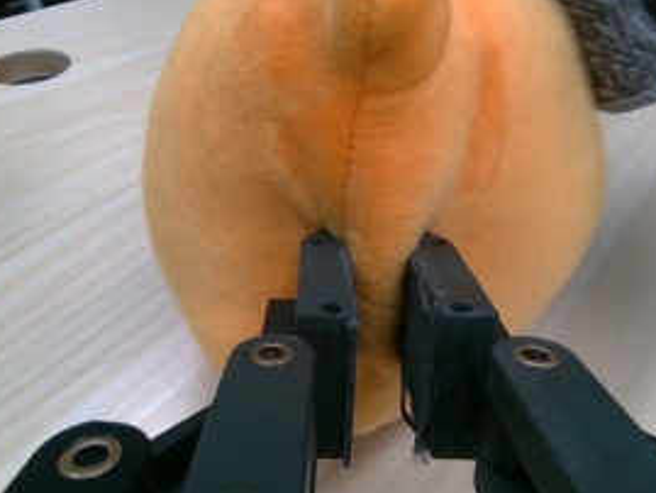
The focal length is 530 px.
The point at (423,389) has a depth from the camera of 8.2 centimetres.
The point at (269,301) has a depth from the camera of 9.4 centimetres.
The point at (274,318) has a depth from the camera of 8.9 centimetres.
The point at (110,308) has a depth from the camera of 18.7 centimetres.
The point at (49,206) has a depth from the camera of 22.6 centimetres.
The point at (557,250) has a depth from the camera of 12.2 centimetres.
